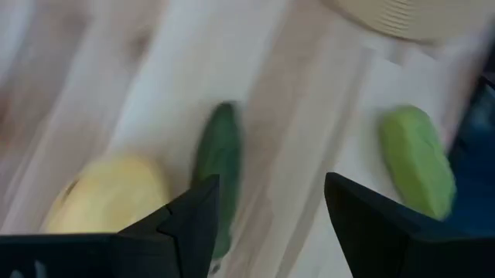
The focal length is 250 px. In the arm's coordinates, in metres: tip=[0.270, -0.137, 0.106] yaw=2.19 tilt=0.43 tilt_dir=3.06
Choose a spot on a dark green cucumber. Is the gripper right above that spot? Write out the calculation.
Dark green cucumber: at (219, 154)
Where the gripper would land: (232, 164)
Gap right in the picture ≈ -0.009 m
Gap up in the picture ≈ 0.008 m
Picture right, in the arm's axes = (cos(yaw), sin(yaw)) = (cos(2.19), sin(2.19)) = (-0.580, 0.814)
Picture up, in the arm's axes = (-sin(yaw), cos(yaw)) = (-0.814, -0.580)
Move = gap right × picture right + gap up × picture up = -0.009 × (-0.580, 0.814) + 0.008 × (-0.814, -0.580) = (-0.001, -0.012) m
New position = tip + move = (0.270, -0.137) + (-0.001, -0.012) = (0.269, -0.149) m
Length of the move = √((-0.001)² + (-0.012)²) = 0.012 m
Lined up (within 0.02 m)? 0.012 < 0.02, so yes
